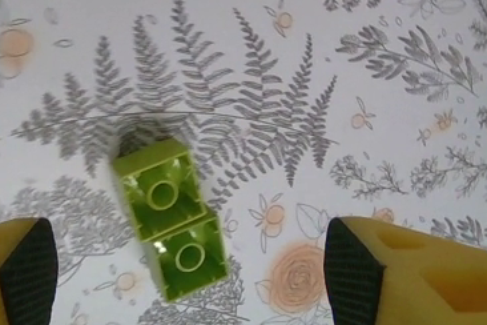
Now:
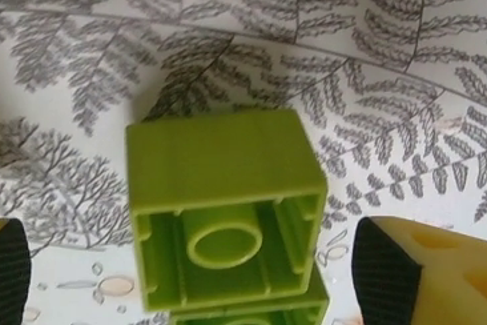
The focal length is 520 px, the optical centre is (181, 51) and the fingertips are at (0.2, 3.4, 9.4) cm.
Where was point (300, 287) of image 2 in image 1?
[202, 211]
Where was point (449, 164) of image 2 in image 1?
[258, 155]
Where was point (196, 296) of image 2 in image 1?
[159, 228]
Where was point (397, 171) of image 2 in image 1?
[236, 165]
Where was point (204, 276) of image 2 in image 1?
[159, 216]
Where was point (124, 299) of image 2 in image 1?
[132, 292]
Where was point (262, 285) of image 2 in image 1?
[186, 216]
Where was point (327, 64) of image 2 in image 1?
[181, 117]
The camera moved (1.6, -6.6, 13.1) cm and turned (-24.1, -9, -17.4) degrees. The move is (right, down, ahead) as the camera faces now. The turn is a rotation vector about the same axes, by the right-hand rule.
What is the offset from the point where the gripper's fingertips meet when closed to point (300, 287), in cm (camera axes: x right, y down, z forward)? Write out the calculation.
Same point in image 1: (202, 211)
Lens distortion: small
Without the rotation = (202, 211) rotated by (24.1, 9, 17.4) degrees = (267, 2)
Shift in y = 2 - 287 = -285 px
Pixels from centre = 2 - 51 = -49 px
Depth = (focal length × move down - pixels from centre × move ahead) / shift = (520 × (-6.6) - (-49) × 13.1) / (-285) = (-3432 - (-641.9)) / (-285) = -2790.1 / (-285) = 9.8 cm
Right of the camera = (x - centre x) × depth / focal length = (300 - 181) × 9.8 / 520 = 2.2 cm
Down from the camera = (y - centre y) × depth / focal length = (287 - 51) × 9.8 / 520 = 4.4 cm
Offset = (right, down, depth) - fingertips = (2.2, 4.4, 9.8) - (0.2, 3.4, 9.4) = (2.0, 1.0, 0.4) cm
If I closed now, would that point be between the fingertips? maybe
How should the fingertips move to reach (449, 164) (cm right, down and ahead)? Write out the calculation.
Same point in image 1: (258, 155)
Lens distortion: small
Without the rotation = (258, 155) rotated by (24.1, 9, 17.4) degrees = (341, -32)
Shift in y = -32 - 164 = -196 px
Pixels from centre = -32 - 51 = -83 px
Depth = (focal length × move down - pixels from centre × move ahead) / shift = (520 × (-6.6) - (-83) × 13.1) / (-196) = (-3432 - (-1087.3)) / (-196) = -2344.7 / (-196) = 12.0 cm
Right of the camera = (x - centre x) × depth / focal length = (449 - 181) × 12.0 / 520 = 6.2 cm
Down from the camera = (y - centre y) × depth / focal length = (164 - 51) × 12.0 / 520 = 2.6 cm
Offset = (right, down, depth) - fingertips = (6.2, 2.6, 12.0) - (0.2, 3.4, 9.4) = (6.0, -0.8, 2.6) cm
If I closed now, would that point be between the fingertips? no
